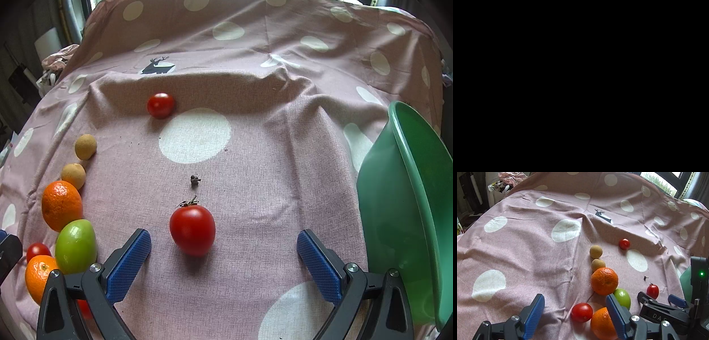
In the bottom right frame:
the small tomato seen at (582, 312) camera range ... 0.129 m
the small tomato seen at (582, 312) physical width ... 0.028 m
